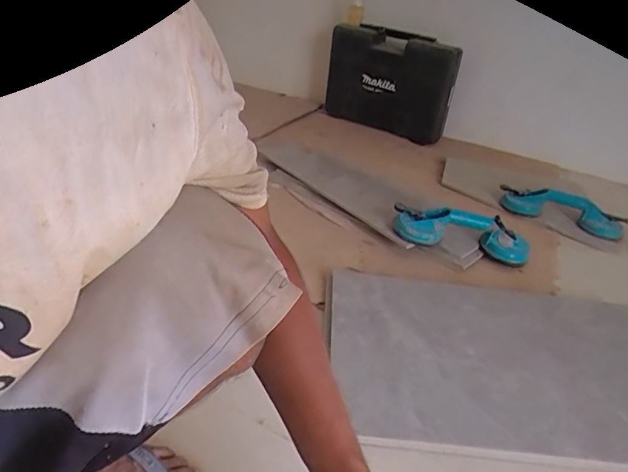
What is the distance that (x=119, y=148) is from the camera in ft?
0.706

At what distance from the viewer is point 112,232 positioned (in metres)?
0.216

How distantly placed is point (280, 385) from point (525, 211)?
1.106 meters

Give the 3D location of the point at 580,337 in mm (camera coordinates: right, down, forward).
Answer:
(488, 186, 864)

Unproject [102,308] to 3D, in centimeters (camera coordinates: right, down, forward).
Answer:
(-11.1, 3.8, 24.7)

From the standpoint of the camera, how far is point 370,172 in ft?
5.287

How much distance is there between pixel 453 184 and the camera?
57.69 inches

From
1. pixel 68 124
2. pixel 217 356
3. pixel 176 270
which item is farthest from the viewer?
pixel 217 356

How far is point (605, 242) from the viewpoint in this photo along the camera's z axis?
1229 millimetres

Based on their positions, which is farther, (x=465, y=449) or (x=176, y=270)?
(x=465, y=449)

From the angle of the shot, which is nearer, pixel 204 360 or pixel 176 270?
pixel 176 270

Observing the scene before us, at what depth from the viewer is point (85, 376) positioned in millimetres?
259

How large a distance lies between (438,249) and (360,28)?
1.036 metres

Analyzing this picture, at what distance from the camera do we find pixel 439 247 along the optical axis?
42.96 inches

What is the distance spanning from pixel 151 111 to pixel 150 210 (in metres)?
0.047

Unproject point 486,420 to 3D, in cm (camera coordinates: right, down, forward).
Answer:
(24.7, 26.5, 67.8)

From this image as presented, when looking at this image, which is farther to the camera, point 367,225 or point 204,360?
point 367,225

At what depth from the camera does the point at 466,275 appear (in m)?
1.016

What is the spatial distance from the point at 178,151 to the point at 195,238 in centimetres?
4.5

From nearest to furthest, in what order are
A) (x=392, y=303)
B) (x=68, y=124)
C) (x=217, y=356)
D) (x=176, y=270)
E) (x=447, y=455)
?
1. (x=68, y=124)
2. (x=176, y=270)
3. (x=217, y=356)
4. (x=447, y=455)
5. (x=392, y=303)

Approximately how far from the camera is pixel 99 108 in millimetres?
207

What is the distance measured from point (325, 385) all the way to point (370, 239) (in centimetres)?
70.6

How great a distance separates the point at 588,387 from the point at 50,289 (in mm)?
792
